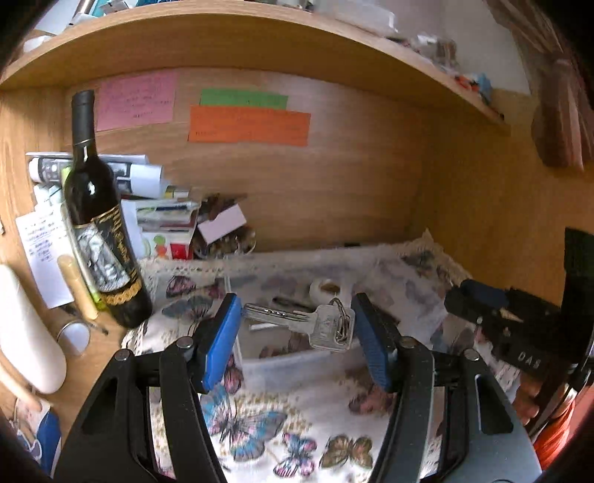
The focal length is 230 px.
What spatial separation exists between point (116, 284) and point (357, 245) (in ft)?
1.527

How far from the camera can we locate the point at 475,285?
0.171m

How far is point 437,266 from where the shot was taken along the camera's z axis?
1.462 feet

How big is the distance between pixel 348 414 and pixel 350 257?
29.9 cm

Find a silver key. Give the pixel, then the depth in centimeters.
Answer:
[297, 321], 11.4 centimeters

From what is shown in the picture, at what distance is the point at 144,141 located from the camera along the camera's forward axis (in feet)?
0.930

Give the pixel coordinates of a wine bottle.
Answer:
[100, 230]

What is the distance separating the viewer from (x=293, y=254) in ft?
1.308

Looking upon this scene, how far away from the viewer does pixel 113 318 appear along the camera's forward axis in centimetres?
23.1

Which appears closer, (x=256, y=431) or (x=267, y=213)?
(x=256, y=431)

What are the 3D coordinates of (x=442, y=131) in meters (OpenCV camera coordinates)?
(0.332, -0.249, 0.402)

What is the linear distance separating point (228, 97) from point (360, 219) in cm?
36.9

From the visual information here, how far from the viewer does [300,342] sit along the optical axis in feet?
0.853

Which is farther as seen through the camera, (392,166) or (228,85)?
(392,166)

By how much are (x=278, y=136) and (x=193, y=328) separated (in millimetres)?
321

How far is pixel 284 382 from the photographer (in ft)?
0.683

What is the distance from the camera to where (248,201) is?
40.1 cm

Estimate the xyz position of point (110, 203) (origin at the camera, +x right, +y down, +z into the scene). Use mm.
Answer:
(-188, -38, 171)

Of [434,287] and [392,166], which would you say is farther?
[392,166]
